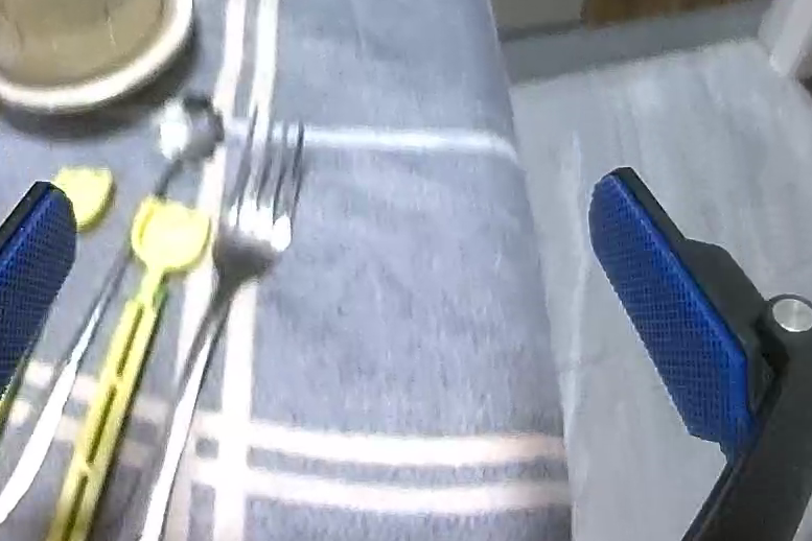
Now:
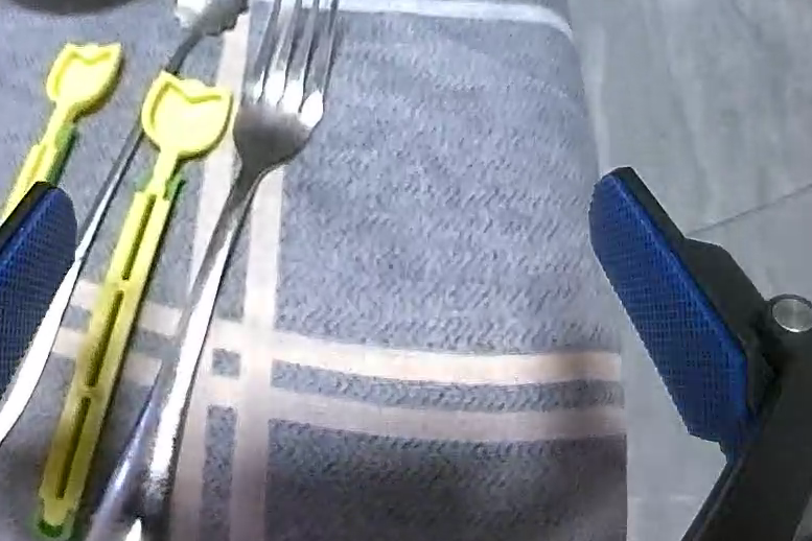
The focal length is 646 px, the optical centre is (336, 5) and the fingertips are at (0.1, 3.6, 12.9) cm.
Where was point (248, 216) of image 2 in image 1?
[226, 322]
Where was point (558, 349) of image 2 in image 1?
[500, 433]
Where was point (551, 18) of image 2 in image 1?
[496, 144]
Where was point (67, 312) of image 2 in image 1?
[68, 403]
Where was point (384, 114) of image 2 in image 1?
[344, 233]
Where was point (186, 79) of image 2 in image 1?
[170, 204]
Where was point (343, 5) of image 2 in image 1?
[308, 138]
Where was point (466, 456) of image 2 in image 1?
[419, 525]
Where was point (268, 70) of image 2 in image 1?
[242, 197]
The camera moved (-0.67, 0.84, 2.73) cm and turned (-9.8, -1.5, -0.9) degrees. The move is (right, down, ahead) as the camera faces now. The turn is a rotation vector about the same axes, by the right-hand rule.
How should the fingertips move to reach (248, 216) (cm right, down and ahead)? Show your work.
In image 1: (226, 322)
Lens distortion: too large to triangulate
Estimated depth ≈ 16.6 cm
Right of the camera ≈ -2.4 cm
Down from the camera ≈ 5.6 cm
From the fingertips = (right, down, depth) - fingertips = (-2.4, 5.6, 16.6) - (0.1, 3.6, 12.9) = (-2.5, 2.0, 3.7) cm
Between the fingers? no
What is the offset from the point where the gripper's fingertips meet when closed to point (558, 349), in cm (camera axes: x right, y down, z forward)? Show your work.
In image 1: (500, 433)
Lens distortion: large, but it has little effect on this depth
Corrected for the turn = (500, 433) rotated by (9.8, 1.5, 0.9) degrees = (497, 293)
Disparity in x = 497 - 558 = -61 px
Pixels from centre = 497 - 336 = 161 px
Depth = (focal length * move right - pixels from centre * move ahead) / disparity = (646 * (-0.67) - 161 * 2.73) / (-61) = (-432.82 - 439.53) / (-61) = -872.35 / (-61) = 14.3 cm
Right of the camera ≈ 5.8 cm
Down from the camera ≈ 8.9 cm
From the fingertips = (right, down, depth) - fingertips = (5.8, 8.9, 14.3) - (0.1, 3.6, 12.9) = (5.7, 5.3, 1.4) cm
Between the fingers? no
